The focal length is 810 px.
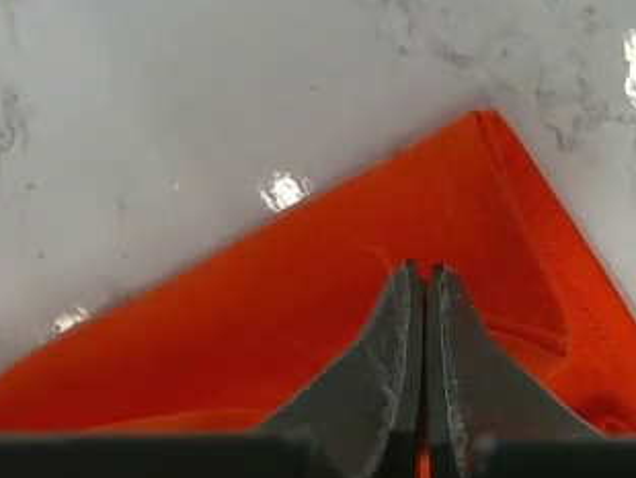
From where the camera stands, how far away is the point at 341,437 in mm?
77

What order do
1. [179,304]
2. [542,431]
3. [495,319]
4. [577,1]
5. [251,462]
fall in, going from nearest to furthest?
[251,462] < [542,431] < [577,1] < [495,319] < [179,304]

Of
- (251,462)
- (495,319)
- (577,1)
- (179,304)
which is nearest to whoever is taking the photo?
(251,462)

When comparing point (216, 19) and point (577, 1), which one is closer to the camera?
point (577, 1)

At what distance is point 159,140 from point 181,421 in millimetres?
78

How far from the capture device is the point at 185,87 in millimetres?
221

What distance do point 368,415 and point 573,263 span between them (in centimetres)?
13.2

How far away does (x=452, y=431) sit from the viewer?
0.253 ft

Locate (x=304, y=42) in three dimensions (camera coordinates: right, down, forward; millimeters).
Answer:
(-3, -51, 208)

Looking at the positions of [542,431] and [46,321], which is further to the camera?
[46,321]

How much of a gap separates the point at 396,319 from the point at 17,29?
0.163 metres

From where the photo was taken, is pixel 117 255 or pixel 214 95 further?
pixel 117 255

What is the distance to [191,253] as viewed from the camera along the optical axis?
23.6 cm

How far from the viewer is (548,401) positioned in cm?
8.6

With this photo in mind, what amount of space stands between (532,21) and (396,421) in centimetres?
13.7

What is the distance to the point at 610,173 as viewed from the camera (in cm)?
19.5

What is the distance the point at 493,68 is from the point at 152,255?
0.111 metres

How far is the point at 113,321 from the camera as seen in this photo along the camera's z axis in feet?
0.807

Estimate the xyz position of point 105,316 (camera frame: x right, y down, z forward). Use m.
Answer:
(-0.061, 0.022, 0.247)

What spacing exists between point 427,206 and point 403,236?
0.035ft

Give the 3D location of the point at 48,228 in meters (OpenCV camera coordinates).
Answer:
(-0.077, -0.004, 0.247)

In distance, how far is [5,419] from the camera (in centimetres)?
26.2

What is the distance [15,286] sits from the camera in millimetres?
256
